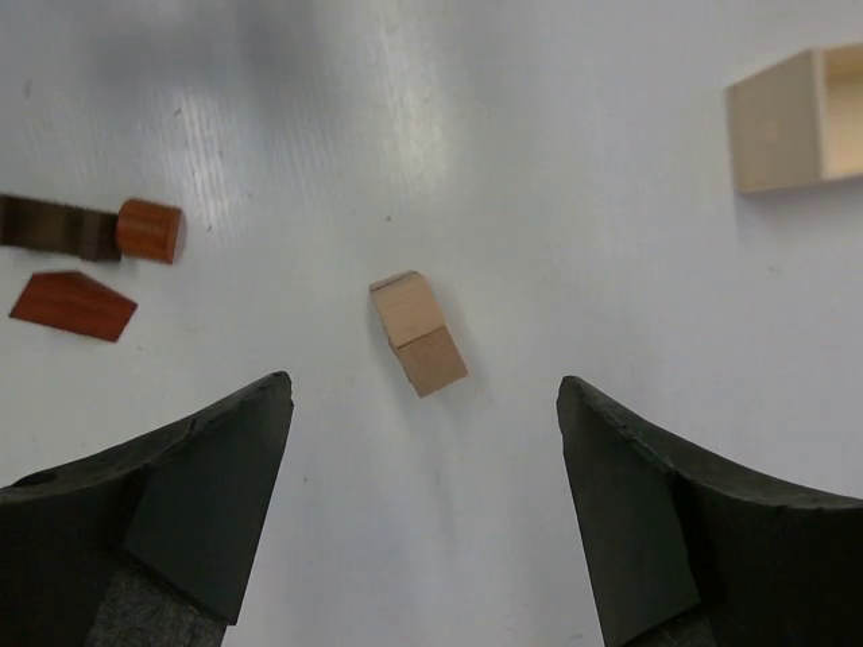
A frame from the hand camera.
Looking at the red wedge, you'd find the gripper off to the right in this shot.
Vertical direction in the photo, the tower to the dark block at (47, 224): up.
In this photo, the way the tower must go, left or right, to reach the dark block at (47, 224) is left.
